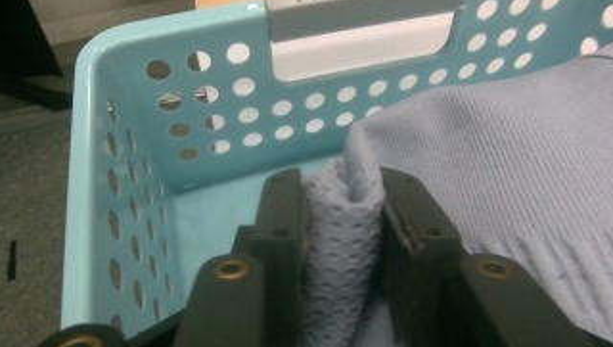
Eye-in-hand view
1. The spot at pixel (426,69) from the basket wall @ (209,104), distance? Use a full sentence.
The Euclidean distance from the spot at pixel (426,69) to the basket wall @ (209,104) measures 10 centimeters.
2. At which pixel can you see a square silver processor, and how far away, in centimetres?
I can't see the square silver processor here.
